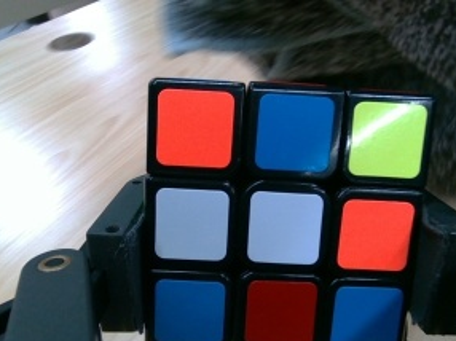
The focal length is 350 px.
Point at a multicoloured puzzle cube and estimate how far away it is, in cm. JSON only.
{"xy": [286, 163], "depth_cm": 7.8}
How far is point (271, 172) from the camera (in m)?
0.08
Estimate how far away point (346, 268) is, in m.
0.08
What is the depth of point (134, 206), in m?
0.08
